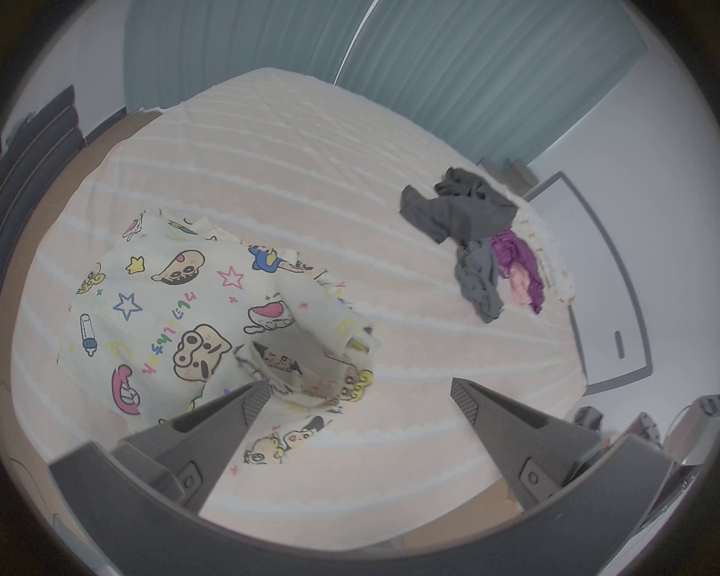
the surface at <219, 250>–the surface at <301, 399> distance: 0.159m.
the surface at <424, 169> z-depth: 0.546m.
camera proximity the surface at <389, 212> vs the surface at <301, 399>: The surface at <301, 399>.
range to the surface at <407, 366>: 0.242m.
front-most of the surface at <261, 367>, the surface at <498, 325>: The surface at <261, 367>.
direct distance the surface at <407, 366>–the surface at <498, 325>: 0.281m.
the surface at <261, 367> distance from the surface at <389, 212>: 0.331m.
